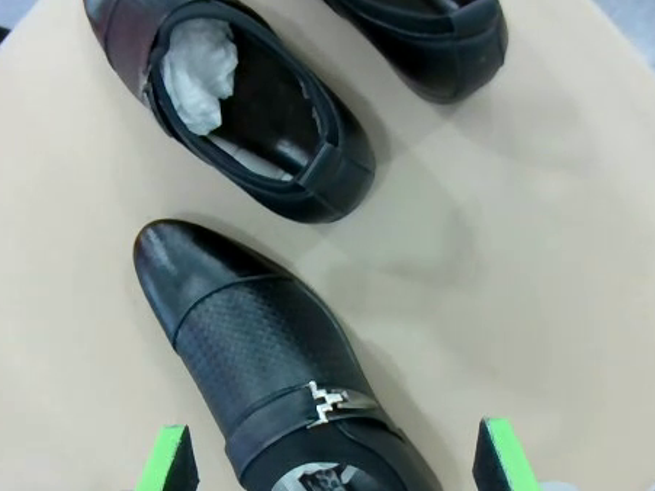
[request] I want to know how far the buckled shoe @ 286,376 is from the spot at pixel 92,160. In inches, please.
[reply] 8.6 inches.
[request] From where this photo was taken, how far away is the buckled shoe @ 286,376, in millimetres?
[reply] 267 millimetres.
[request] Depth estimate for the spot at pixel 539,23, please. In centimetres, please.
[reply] 30.5 centimetres.
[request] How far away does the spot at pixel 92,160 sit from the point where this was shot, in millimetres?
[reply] 355 millimetres.
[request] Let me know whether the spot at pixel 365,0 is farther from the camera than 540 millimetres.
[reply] No.
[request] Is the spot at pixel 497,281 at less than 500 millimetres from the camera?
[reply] Yes.
